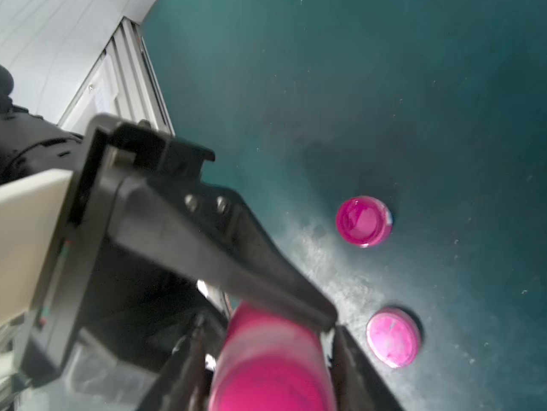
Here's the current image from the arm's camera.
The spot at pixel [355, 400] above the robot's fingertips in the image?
No.

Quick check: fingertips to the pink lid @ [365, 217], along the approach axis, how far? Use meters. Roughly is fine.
The axial distance from the jaws to the pink lid @ [365, 217] is 0.11 meters.

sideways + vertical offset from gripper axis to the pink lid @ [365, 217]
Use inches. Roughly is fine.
In gripper coordinates, pointing the fingers straight at the pink lid @ [365, 217] calls for a shift of 3 inches right and 1 inch down.

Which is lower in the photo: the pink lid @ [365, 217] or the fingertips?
The fingertips are lower in the photo.

